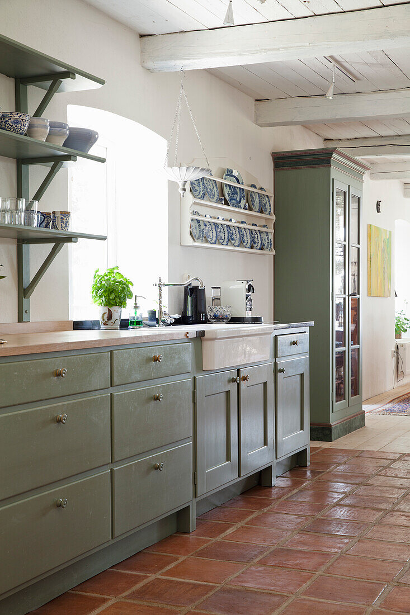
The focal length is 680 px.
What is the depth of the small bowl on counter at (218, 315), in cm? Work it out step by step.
Edge pixels: (206, 314), (231, 314)
True size ≈ 15.2 cm
Size in the image = 231 − 206 = 25 px
Depth = focal length × true size ÷ size in the image = 680 × 15.2 ÷ 25 = 413.4 cm
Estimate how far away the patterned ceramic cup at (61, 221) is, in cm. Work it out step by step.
Edge pixels: (63, 210), (63, 231)
True size ≈ 8.8 cm
Size in the image = 231 − 210 = 21 px
Depth = focal length × true size ÷ size in the image = 680 × 8.8 ÷ 21 = 285.0 cm
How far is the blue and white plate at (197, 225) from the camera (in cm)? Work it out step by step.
Edge pixels: (196, 211), (197, 242)
True size ≈ 20.1 cm
Size in the image = √((197 − 196)² + (242 − 211)²) = 31 px
Depth = focal length × true size ÷ size in the image = 680 × 20.1 ÷ 31 = 440.9 cm
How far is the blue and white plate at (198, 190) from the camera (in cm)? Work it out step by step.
Edge pixels: (202, 177), (202, 200)
True size ≈ 14.4 cm
Size in the image = 200 − 177 = 23 px
Depth = focal length × true size ÷ size in the image = 680 × 14.4 ÷ 23 = 425.7 cm
